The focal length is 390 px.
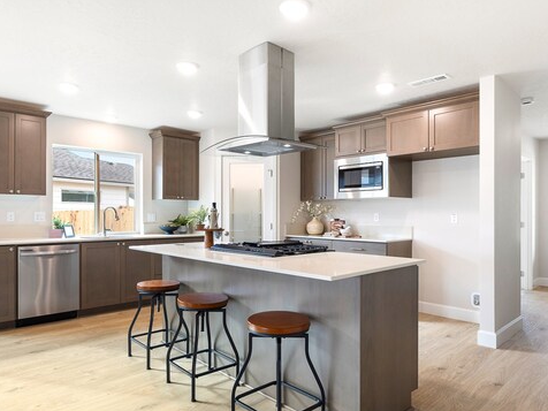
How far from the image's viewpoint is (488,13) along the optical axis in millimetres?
2521

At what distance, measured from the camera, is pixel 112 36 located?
2.74 meters

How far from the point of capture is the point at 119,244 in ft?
15.6

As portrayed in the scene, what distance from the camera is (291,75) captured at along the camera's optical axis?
9.88 feet

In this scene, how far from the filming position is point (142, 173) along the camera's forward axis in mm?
5594

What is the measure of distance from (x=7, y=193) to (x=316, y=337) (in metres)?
3.83

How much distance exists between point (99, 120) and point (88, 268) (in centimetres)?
198

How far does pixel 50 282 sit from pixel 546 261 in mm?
7331

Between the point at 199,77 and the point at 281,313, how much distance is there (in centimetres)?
235

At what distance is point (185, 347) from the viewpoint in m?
3.28

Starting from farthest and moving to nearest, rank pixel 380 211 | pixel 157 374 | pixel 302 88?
1. pixel 380 211
2. pixel 302 88
3. pixel 157 374

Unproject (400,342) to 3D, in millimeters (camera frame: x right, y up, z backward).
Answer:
(736, -805, -2321)

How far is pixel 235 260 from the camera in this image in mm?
2374

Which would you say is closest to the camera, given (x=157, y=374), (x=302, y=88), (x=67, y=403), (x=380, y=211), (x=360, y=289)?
(x=360, y=289)

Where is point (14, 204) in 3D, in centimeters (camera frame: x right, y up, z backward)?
(-305, 1, -446)

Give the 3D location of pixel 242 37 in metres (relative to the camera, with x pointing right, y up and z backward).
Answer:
(-0.23, 1.18, -2.78)

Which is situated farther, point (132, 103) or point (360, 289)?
point (132, 103)

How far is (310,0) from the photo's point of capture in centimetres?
233

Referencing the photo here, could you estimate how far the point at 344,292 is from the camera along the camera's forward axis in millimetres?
2112

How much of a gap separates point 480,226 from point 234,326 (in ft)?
7.92

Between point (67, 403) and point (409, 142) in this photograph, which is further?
point (409, 142)

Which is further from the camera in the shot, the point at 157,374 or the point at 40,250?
the point at 40,250

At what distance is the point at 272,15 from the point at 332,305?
1792 mm
